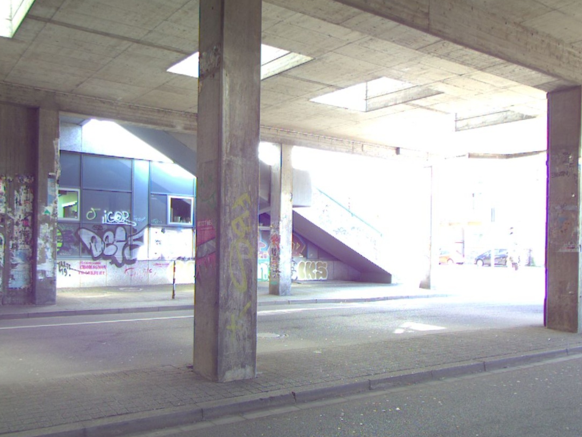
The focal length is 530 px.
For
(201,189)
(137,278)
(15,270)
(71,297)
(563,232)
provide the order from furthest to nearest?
1. (137,278)
2. (71,297)
3. (15,270)
4. (563,232)
5. (201,189)

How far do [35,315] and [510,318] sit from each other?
9.64m

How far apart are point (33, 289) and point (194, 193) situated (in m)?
7.95

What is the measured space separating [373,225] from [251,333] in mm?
13567

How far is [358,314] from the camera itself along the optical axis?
1133 centimetres

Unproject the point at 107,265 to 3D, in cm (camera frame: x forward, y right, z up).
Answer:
(1621, -590, -144)

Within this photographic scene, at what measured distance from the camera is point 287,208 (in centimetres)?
1894

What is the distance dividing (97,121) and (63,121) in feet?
3.55

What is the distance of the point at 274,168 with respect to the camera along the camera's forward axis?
635 inches

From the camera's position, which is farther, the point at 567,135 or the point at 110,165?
the point at 110,165

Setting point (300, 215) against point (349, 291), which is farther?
point (300, 215)

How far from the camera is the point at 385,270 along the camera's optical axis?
71.8 ft

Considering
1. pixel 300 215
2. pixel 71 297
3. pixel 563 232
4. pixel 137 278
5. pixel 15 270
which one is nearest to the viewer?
pixel 563 232

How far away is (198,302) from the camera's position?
17.4 ft

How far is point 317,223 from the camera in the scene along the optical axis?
19429 millimetres

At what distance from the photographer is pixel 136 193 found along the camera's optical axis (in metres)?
16.9

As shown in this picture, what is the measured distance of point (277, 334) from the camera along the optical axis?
8555mm

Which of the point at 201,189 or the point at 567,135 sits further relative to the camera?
the point at 567,135

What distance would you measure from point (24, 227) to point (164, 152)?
17.7ft

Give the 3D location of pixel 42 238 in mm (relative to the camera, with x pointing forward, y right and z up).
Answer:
(11586, -5770, -438)

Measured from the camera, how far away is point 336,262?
22.6 metres

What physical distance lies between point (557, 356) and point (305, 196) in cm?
1068

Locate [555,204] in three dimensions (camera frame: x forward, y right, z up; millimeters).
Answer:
(9924, 4544, 226)
